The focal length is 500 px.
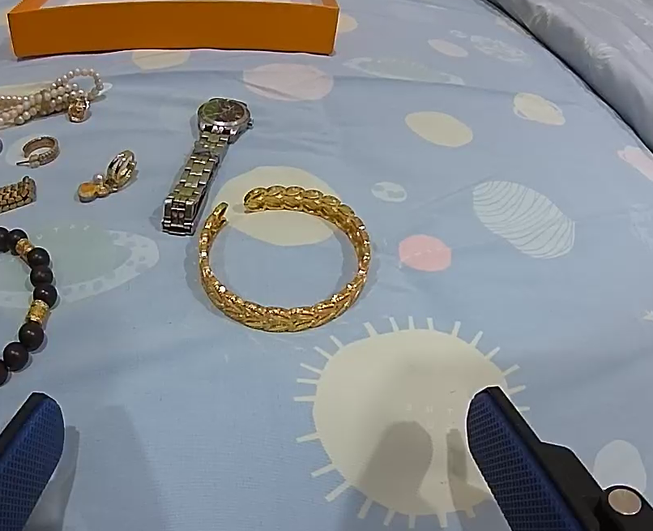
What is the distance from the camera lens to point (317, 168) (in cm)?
20.7

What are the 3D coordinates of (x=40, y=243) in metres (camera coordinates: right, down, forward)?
(-0.101, -0.008, 0.158)

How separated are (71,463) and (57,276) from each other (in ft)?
0.218

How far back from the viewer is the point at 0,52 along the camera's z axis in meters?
0.264

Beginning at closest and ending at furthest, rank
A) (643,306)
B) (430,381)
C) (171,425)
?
(171,425), (430,381), (643,306)

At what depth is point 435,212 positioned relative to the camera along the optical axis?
19.6 cm

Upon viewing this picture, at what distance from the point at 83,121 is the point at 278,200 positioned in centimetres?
11.0

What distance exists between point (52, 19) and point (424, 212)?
24.2 cm

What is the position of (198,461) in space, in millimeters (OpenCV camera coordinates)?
(-31, 50, 118)

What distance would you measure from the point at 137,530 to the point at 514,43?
41.8 cm

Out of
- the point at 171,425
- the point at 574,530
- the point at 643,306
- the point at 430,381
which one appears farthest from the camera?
the point at 643,306

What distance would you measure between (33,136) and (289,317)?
0.511 feet

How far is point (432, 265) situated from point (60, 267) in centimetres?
12.9

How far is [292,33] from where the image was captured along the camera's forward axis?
27.7cm

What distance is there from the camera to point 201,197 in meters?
0.178

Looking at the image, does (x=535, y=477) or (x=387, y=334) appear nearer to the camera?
(x=535, y=477)

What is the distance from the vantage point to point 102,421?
0.393 feet

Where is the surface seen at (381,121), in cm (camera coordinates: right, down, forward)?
(2.8, -7.1, 24.1)

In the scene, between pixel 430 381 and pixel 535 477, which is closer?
pixel 535 477

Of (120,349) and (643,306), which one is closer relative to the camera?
(120,349)

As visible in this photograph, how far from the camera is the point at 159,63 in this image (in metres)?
0.259

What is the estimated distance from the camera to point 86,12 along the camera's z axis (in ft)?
0.802

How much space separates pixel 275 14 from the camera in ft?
0.874
